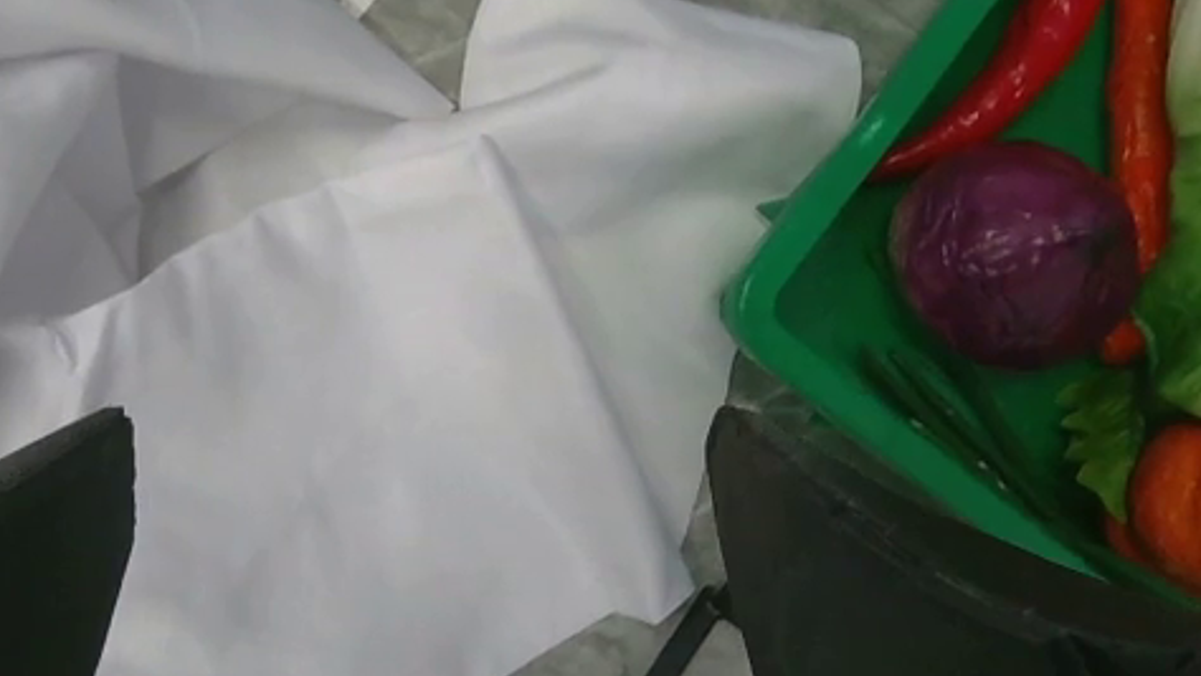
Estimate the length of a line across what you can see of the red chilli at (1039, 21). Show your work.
True span ≈ 2.4 cm
Edges: (1017, 6), (1077, 49)
Apparent span = √((1077 - 1017)² + (49 - 6)²) = 74 px
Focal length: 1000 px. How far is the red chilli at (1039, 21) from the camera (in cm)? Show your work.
Distance from the camera = focal length × true span / apparent span = 1000 × 2.4 / 74 = 32.4 cm
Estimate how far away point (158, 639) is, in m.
0.280
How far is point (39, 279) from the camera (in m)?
0.289
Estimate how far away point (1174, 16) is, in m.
0.313
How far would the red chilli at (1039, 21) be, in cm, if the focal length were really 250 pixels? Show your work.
Distance from the camera = focal length × true span / apparent span = 250 × 2.4 / 74 = 8.1 cm
